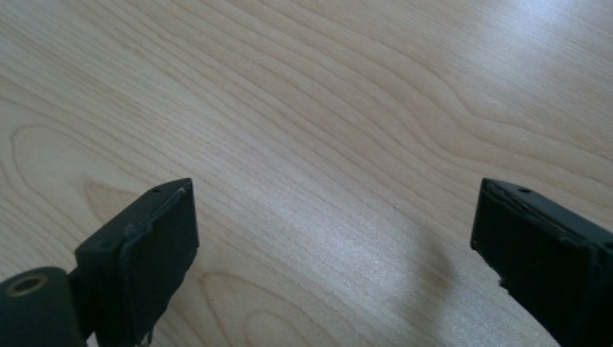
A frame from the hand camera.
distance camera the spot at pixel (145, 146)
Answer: 126 millimeters.
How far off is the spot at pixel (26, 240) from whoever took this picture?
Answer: 107 millimeters.
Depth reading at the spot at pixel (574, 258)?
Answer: 59 millimeters.
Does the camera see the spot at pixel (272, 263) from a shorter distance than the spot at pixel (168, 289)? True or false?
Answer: False.
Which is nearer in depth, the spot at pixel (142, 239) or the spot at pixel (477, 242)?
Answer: The spot at pixel (142, 239).
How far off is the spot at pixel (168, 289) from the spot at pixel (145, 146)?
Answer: 73 millimeters.
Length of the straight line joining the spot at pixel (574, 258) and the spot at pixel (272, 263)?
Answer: 80 millimeters.
